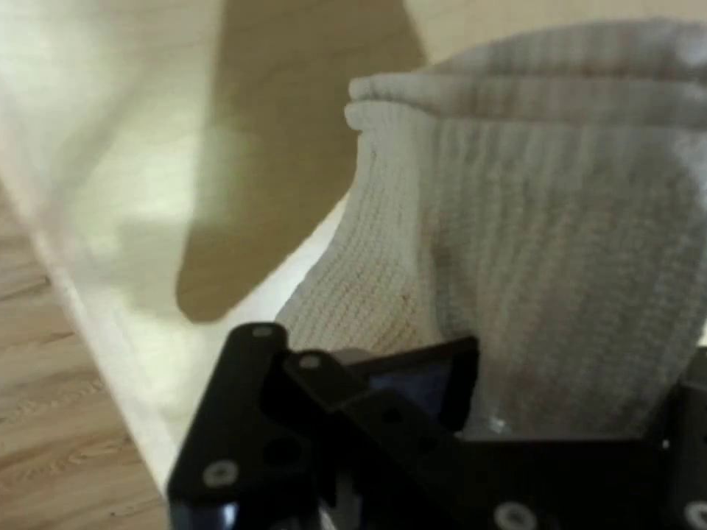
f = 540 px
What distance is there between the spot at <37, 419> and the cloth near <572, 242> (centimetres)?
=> approx 131.2 centimetres
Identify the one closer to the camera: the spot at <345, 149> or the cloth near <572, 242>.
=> The cloth near <572, 242> is in front.
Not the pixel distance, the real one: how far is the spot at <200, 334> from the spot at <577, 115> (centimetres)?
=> roughly 21.1 centimetres
